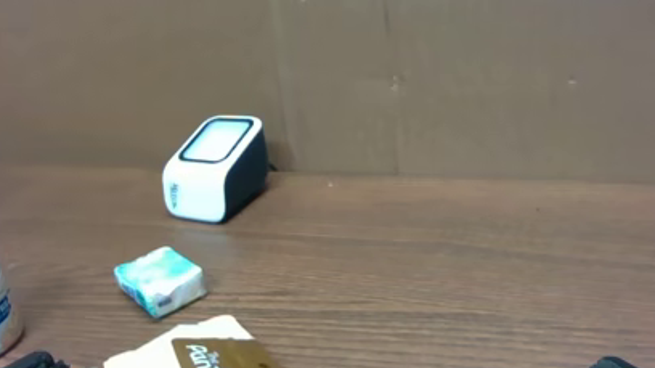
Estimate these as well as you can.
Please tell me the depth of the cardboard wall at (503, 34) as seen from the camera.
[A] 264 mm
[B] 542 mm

B

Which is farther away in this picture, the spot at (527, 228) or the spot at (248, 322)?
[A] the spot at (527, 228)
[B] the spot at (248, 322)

A

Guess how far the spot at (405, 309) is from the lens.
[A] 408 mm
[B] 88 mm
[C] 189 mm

A

